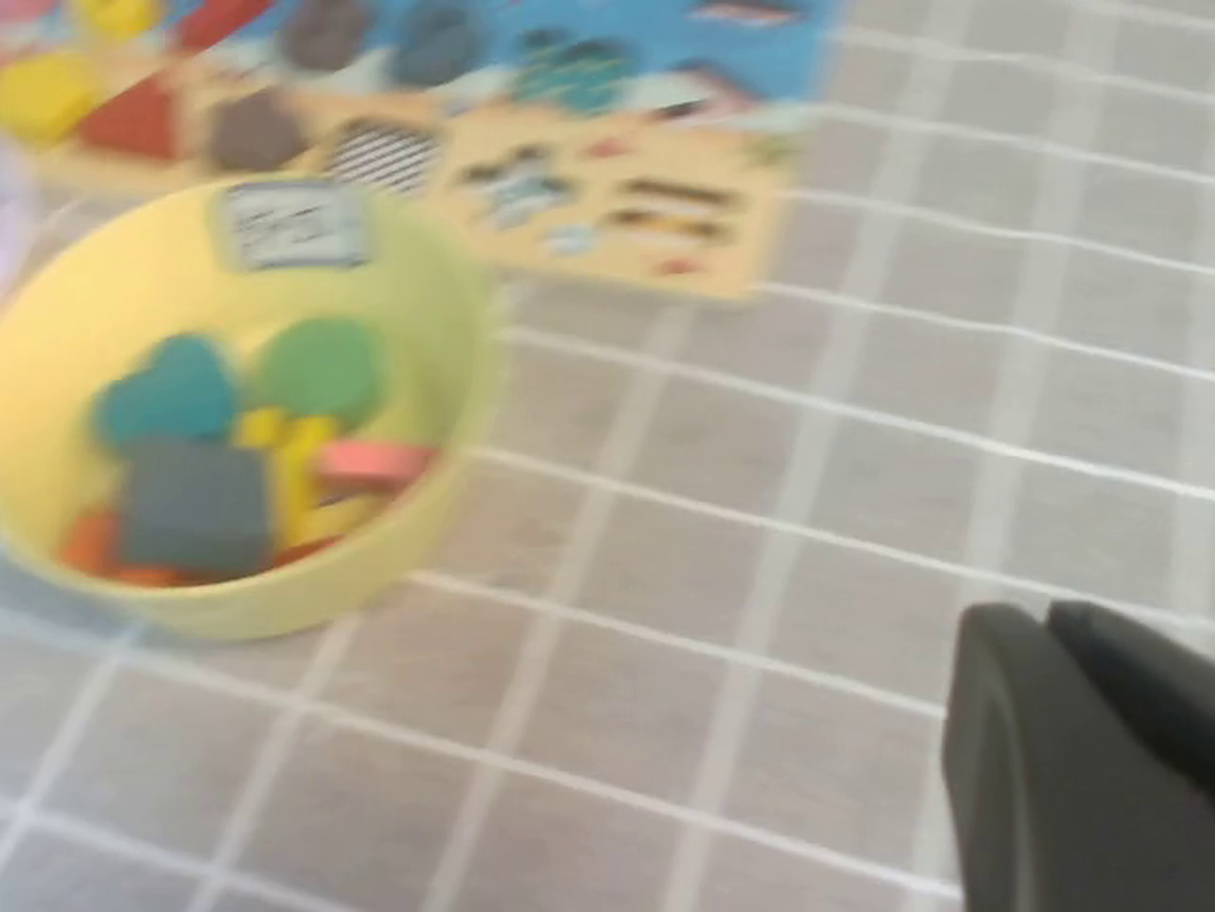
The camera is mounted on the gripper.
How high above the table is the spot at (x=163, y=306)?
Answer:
around 0.9 inches
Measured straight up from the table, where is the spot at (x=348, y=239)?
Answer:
around 1.3 inches
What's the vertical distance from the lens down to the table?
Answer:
around 9.9 inches
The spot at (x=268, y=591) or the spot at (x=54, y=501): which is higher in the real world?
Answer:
the spot at (x=268, y=591)
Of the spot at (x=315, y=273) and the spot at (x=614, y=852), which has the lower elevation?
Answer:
the spot at (x=614, y=852)
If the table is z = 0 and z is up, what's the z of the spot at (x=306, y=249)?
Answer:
around 1.1 inches
